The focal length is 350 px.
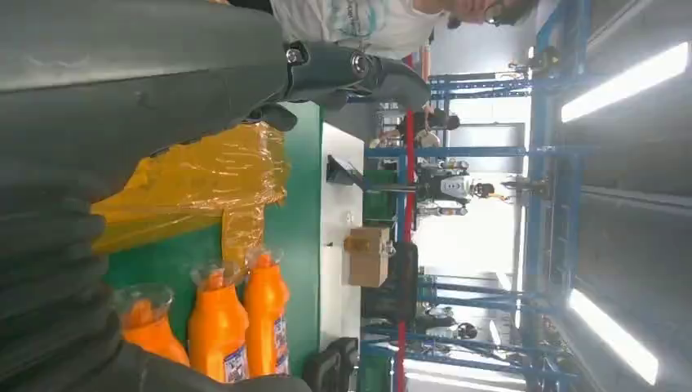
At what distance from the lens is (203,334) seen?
43.2 cm

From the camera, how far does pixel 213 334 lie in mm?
433

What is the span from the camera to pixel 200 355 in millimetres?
431

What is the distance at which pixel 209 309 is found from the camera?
0.437 meters

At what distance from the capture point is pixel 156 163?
39.1 cm
